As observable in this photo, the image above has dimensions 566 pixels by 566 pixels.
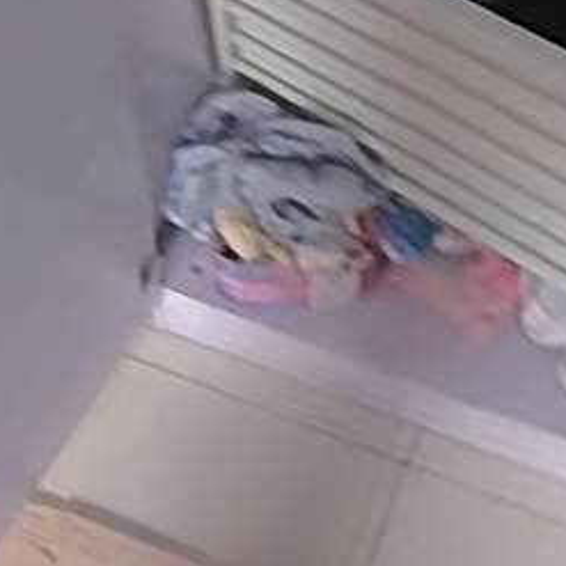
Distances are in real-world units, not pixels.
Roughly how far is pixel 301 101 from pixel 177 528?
1.881ft

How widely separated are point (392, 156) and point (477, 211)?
0.119 metres

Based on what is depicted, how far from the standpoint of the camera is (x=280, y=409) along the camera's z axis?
164.9 centimetres

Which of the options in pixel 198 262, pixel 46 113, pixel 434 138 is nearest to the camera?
pixel 46 113

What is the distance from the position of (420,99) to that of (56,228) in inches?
17.08

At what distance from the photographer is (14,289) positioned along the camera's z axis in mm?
1283

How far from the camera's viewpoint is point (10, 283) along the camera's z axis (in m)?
1.269

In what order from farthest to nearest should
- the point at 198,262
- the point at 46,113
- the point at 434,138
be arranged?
1. the point at 198,262
2. the point at 434,138
3. the point at 46,113

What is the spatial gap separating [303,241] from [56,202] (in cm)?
37.5

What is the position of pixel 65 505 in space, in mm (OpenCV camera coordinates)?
(-266, 270, 1578)

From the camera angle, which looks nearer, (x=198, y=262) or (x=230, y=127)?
(x=230, y=127)

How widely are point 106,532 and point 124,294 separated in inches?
11.46

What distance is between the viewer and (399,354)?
5.331ft

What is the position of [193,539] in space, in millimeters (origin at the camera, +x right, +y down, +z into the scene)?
(-115, 329, 1667)

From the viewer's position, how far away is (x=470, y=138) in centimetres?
142.1

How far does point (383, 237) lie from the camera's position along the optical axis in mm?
1562

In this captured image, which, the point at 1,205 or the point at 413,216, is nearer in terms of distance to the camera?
the point at 1,205

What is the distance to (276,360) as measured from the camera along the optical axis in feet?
5.325

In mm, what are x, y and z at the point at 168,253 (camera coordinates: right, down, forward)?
(-142, -37, 1573)

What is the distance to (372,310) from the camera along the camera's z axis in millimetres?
1600

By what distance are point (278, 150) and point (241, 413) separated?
1.239 feet

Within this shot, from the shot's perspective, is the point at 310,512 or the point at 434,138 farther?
the point at 310,512

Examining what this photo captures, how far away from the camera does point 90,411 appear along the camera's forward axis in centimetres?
160.2
